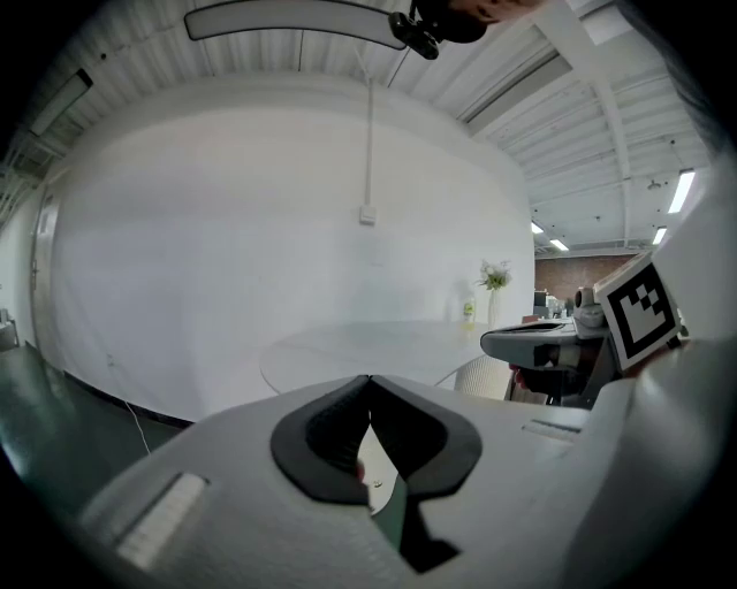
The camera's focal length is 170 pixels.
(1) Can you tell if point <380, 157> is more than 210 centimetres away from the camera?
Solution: no
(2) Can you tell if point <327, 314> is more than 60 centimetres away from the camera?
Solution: yes
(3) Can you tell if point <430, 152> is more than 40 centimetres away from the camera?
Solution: yes
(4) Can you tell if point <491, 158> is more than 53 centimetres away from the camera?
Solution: yes
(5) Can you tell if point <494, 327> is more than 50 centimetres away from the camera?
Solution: yes
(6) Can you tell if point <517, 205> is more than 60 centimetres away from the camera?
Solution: yes
